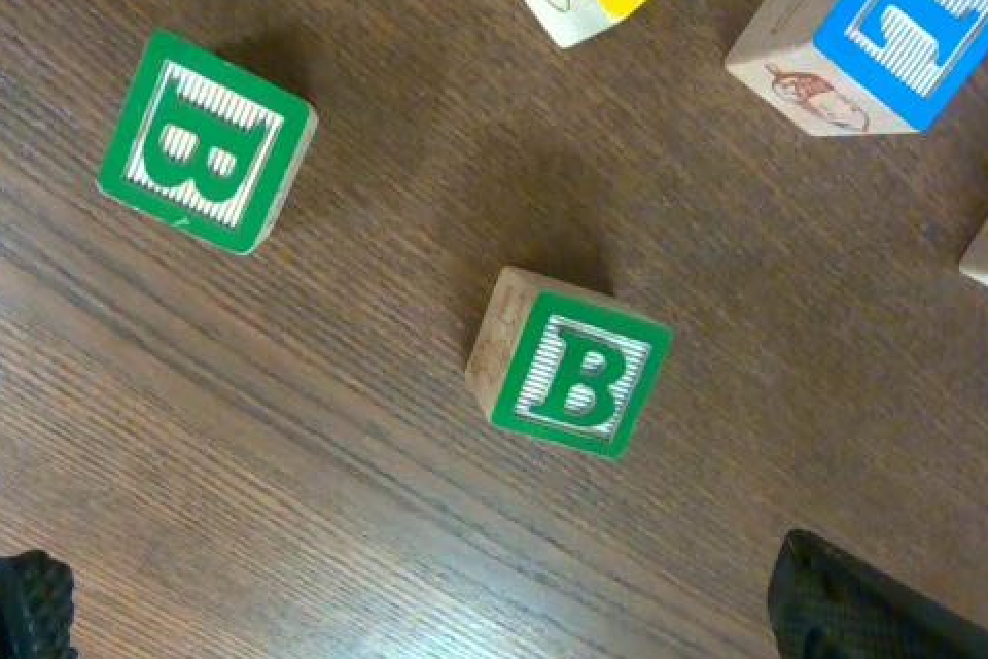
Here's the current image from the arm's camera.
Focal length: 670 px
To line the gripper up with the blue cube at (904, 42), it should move 9.3 cm to the right and 6.9 cm up.
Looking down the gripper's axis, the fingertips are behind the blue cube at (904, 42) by 6.3 cm.
